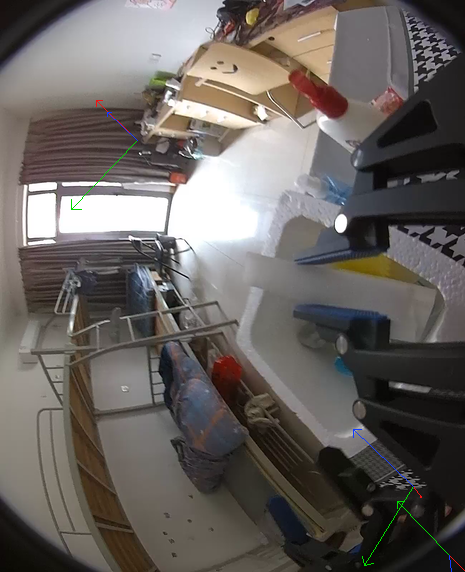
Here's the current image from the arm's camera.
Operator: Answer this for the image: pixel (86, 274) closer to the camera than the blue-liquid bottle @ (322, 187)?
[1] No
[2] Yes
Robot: 1
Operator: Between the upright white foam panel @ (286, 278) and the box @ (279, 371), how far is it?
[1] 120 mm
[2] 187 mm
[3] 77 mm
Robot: 1
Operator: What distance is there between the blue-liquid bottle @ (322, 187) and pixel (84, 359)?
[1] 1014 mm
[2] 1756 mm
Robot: 2
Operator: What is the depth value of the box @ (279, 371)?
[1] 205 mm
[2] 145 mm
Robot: 1
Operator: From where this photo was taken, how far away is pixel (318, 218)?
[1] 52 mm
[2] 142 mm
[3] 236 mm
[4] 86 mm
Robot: 2
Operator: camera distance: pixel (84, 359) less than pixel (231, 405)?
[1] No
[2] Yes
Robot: 2
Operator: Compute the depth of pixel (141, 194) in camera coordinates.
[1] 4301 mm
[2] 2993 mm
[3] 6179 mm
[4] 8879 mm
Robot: 2
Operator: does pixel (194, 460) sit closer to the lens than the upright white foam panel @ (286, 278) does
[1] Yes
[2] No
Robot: 2
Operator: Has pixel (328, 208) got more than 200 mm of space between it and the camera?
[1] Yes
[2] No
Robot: 2
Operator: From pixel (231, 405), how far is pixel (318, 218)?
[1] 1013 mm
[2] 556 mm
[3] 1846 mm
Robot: 3
